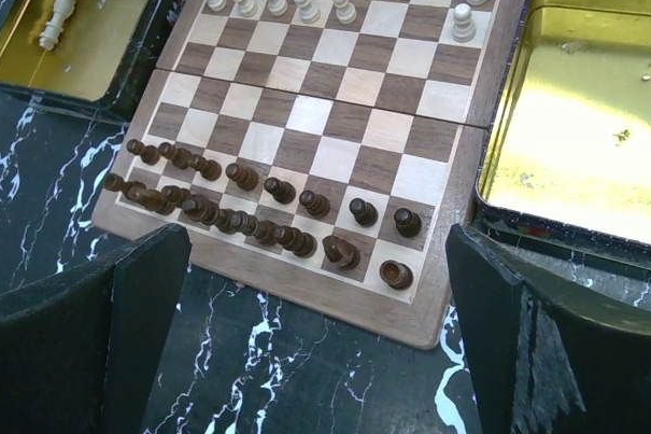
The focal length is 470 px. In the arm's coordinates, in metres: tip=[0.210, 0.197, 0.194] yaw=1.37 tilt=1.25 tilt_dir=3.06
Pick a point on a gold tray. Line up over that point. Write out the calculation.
Gold tray: at (640, 151)
Going straight down, the gripper lands at: (399, 287)
Offset right in the image ≈ 0.150 m
Offset up in the image ≈ 0.081 m
Image right, in the arm's axes = (cos(yaw), sin(yaw)) = (cos(1.37), sin(1.37)) = (0.199, 0.980)
Image up, in the arm's axes = (-sin(yaw), cos(yaw)) = (-0.980, 0.199)
Move = offset right * image right + offset up * image up = 0.150 * (0.199, 0.980) + 0.081 * (-0.980, 0.199) = (-0.050, 0.163) m
Goal = tip + move = (0.210, 0.197) + (-0.050, 0.163) = (0.160, 0.360) m
Length of the move = sqrt((-0.050)^2 + 0.163^2) = 0.170 m
Lined up to begin with (within 0.02 m)? 0.170 >= 0.02, so no
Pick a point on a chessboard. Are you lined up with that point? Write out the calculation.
Chessboard: at (263, 105)
Going straight down, the gripper lands at: (399, 287)
Offset right in the image ≈ -0.102 m
Offset up in the image ≈ 0.144 m
Image right, in the arm's axes = (cos(yaw), sin(yaw)) = (cos(1.37), sin(1.37)) = (0.199, 0.980)
Image up, in the arm's axes = (-sin(yaw), cos(yaw)) = (-0.980, 0.199)
Move = offset right * image right + offset up * image up = -0.102 * (0.199, 0.980) + 0.144 * (-0.980, 0.199) = (-0.161, -0.071) m
Goal = tip + move = (0.210, 0.197) + (-0.161, -0.071) = (0.049, 0.126) m
Length of the move = sqrt((-0.161)^2 + (-0.071)^2) = 0.176 m
Lined up (within 0.02 m)? 0.176 >= 0.02, so no
